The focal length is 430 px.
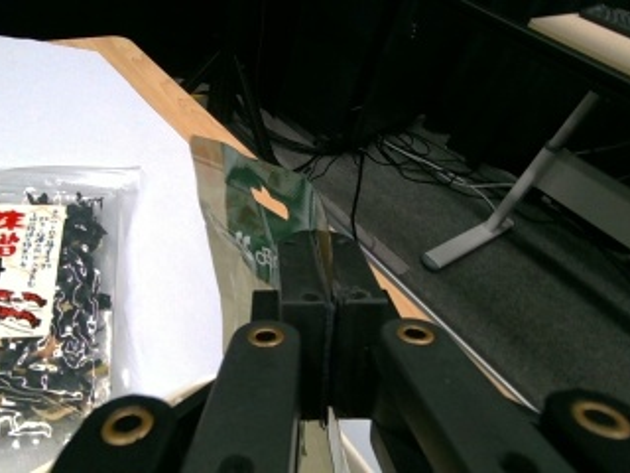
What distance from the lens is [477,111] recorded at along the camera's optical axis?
193.6 cm

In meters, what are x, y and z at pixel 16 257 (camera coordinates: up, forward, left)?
(-0.014, 0.272, 0.202)

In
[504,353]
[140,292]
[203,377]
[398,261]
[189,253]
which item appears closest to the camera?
[203,377]

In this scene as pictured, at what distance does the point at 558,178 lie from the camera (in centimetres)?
146.3

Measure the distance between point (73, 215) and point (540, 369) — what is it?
1.35 meters

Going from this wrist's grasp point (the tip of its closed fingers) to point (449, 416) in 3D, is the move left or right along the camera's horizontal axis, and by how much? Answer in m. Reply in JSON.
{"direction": "right", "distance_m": 0.018}

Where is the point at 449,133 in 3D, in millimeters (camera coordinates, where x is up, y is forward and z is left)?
(495, 2106, -638)

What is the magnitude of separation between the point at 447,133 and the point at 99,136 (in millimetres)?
1932

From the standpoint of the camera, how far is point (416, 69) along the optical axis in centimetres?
171.7

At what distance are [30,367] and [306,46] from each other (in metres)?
1.52

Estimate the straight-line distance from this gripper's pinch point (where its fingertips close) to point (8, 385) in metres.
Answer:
0.21

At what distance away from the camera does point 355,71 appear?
151.9 cm

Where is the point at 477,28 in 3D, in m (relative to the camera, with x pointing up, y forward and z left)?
(0.432, 0.916, -0.334)

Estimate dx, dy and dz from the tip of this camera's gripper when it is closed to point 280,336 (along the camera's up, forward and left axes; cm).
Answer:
(-1.0, -4.3, 0.4)

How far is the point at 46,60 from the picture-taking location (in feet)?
1.63

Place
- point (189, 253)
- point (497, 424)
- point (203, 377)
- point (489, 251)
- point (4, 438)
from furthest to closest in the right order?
point (489, 251) → point (189, 253) → point (203, 377) → point (4, 438) → point (497, 424)

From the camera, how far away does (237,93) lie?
1.61 metres

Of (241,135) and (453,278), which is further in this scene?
(241,135)

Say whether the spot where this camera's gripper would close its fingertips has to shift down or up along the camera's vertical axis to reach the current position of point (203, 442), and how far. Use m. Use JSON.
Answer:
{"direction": "down", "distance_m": 0.017}

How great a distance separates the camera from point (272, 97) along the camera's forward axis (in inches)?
67.24

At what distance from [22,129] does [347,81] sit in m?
1.30

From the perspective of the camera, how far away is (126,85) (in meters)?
0.50

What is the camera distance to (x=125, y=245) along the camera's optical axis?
336mm

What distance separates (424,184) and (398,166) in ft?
0.44

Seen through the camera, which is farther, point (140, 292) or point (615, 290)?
point (615, 290)

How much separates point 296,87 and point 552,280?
117.8 cm

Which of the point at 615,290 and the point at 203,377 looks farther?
the point at 615,290
